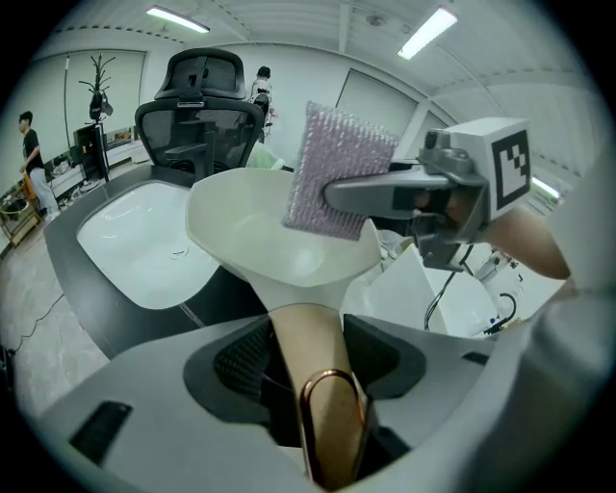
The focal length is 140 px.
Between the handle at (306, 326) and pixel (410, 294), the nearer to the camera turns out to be the handle at (306, 326).
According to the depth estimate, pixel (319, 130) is 10.3 centimetres from the camera.
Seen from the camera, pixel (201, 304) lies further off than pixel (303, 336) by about 8.2 centimetres.
